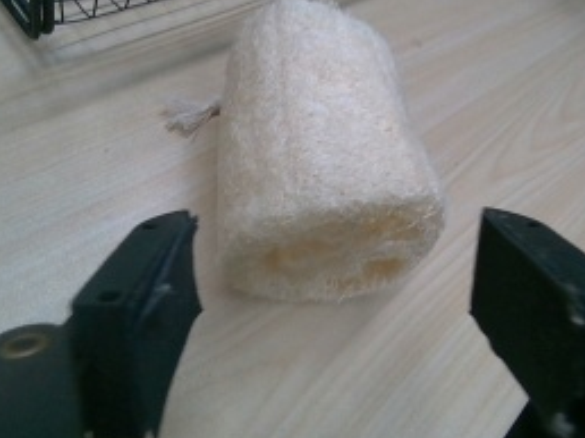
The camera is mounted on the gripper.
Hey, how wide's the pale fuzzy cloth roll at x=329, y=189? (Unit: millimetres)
57 mm

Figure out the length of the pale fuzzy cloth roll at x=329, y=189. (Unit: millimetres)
93 mm

